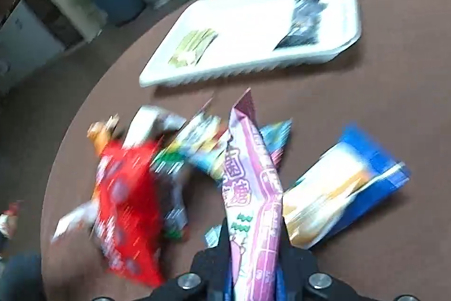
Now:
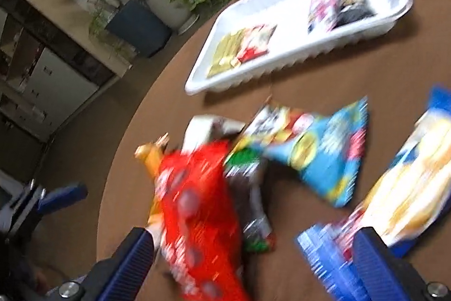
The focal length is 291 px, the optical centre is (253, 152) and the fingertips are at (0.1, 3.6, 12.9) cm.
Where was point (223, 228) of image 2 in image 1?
[145, 216]
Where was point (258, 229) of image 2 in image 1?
[175, 220]
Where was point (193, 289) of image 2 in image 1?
[118, 263]
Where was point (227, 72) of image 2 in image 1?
[181, 69]
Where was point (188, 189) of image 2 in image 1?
[121, 179]
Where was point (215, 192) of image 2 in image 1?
[142, 185]
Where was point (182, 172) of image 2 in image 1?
[118, 163]
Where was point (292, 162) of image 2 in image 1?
[211, 171]
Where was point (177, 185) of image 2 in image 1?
[113, 174]
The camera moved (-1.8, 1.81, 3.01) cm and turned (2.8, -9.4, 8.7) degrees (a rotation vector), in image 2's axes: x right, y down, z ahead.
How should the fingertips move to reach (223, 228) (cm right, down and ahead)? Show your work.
In image 1: (145, 216)
Lens distortion: too large to triangulate
Estimated depth ≈ 18.0 cm
Right of the camera = (x − centre x) × depth ÷ focal length = (223 − 253) × 18.0 ÷ 291 = -1.9 cm
Down from the camera = (y − centre y) × depth ÷ focal length = (228 − 152) × 18.0 ÷ 291 = 4.7 cm
Offset = (right, down, depth) − fingertips = (-1.9, 4.7, 18.0) − (0.1, 3.6, 12.9) = (-2.0, 1.1, 5.1) cm
If I closed now, would that point be between the fingertips? no
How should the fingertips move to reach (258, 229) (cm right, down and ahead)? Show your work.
In image 1: (175, 220)
Lens distortion: too large to triangulate
Estimated depth ≈ 19.7 cm
Right of the camera ≈ 0.4 cm
Down from the camera ≈ 5.4 cm
Offset = (right, down, depth) − fingertips = (0.4, 5.4, 19.7) − (0.1, 3.6, 12.9) = (0.3, 1.8, 6.8) cm
If I closed now, would that point be between the fingertips? no
